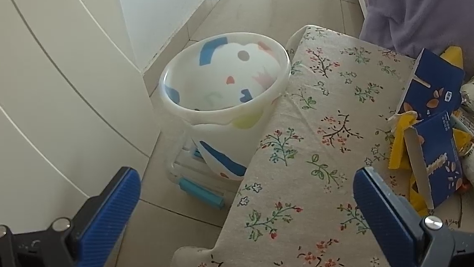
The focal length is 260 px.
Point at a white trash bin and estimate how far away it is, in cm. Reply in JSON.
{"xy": [225, 82], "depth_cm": 46.6}
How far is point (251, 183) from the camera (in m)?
0.233
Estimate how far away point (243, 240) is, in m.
0.195
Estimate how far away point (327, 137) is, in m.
0.270
